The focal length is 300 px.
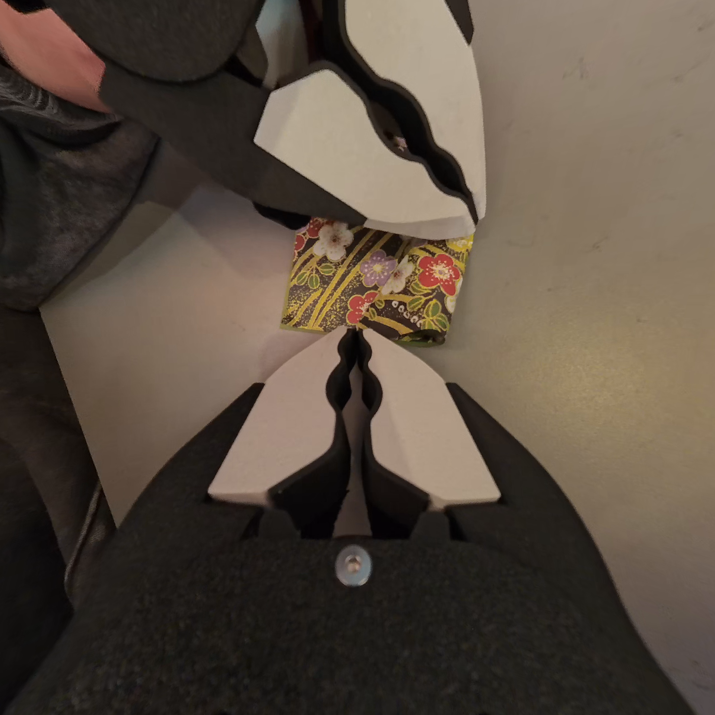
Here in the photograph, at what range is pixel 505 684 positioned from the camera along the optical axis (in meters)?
0.038

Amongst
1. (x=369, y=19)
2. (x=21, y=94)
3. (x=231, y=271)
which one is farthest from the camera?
(x=231, y=271)

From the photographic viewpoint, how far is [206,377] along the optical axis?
6.67 inches

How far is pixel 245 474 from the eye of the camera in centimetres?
6.7

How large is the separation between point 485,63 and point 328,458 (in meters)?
0.185

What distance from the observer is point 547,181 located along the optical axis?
12.9 cm

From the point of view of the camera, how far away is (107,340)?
0.190 m

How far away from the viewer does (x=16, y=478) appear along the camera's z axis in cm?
17.6

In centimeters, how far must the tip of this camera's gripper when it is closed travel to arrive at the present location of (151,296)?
13.3

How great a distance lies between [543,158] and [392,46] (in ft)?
0.277

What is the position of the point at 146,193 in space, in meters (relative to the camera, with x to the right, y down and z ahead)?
(-0.132, -0.102, 0.187)

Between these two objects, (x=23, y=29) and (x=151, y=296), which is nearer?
(x=23, y=29)

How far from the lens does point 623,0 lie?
12.4cm

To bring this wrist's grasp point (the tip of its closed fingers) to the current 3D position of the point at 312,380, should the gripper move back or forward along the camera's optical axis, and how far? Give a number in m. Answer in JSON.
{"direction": "back", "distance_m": 0.048}

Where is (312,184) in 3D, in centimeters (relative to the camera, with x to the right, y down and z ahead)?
(-1.4, -5.3, 9.2)

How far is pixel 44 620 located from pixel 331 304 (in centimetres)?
23.0

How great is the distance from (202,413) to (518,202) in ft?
0.626

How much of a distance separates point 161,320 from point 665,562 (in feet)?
0.856

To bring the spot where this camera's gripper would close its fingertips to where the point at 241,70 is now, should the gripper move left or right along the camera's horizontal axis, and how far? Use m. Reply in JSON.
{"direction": "left", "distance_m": 0.029}

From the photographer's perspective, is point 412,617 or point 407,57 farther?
point 407,57

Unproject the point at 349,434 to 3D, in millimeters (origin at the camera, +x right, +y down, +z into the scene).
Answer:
(-4, 38, 146)

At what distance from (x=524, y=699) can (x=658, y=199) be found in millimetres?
165

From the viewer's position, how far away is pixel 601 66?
0.125m

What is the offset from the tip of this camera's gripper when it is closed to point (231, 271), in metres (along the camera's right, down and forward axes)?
(-0.070, -0.038, 0.026)

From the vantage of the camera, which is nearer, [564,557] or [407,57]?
[564,557]

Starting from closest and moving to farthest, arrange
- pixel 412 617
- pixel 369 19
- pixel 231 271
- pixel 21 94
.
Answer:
pixel 412 617 → pixel 369 19 → pixel 21 94 → pixel 231 271

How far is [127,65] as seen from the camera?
2.58 inches
